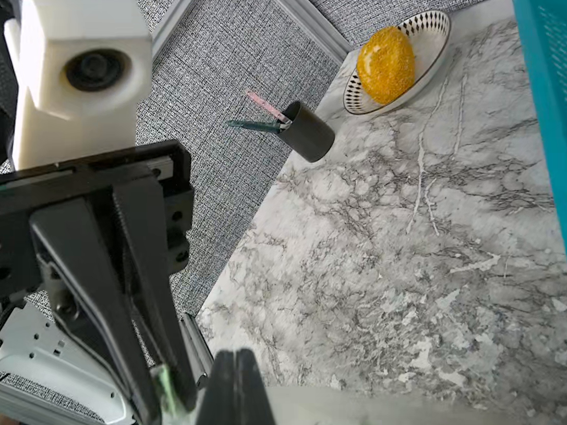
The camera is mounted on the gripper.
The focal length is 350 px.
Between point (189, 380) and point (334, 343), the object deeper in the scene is point (334, 343).
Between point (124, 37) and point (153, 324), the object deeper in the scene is point (153, 324).
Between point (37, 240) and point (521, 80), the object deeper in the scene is point (521, 80).
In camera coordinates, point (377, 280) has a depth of 0.482 m.
